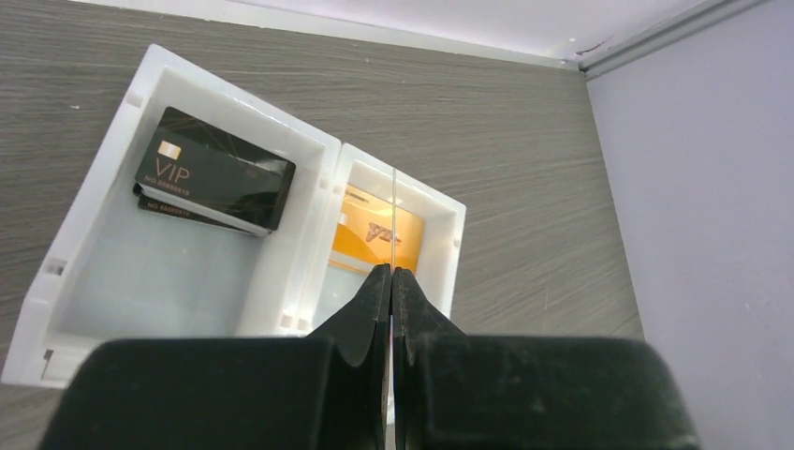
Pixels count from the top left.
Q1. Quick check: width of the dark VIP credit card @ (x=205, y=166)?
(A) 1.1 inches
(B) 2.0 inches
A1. B

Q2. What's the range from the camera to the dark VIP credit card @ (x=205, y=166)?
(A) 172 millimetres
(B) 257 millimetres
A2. B

